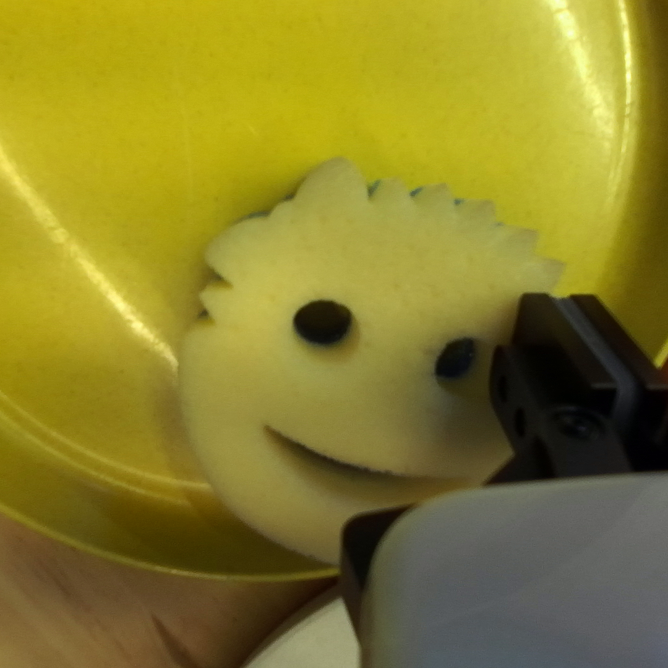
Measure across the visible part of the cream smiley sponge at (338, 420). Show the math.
Actual span ≈ 9.8 cm
Opposite edges: (301, 553), (406, 186)
Apparent span = √((406 − 301)² + (553 − 186)²) = 382 px
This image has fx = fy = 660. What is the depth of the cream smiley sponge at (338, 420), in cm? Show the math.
Distance from the camera = focal length × actual span / apparent span = 660 × 9.8 / 382 = 16.9 cm
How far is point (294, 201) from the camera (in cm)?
15.8
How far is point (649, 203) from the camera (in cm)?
19.1
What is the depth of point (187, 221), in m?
0.190
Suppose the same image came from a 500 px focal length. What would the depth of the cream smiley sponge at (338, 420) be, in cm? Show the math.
Distance from the camera = focal length × actual span / apparent span = 500 × 9.8 / 382 = 12.8 cm
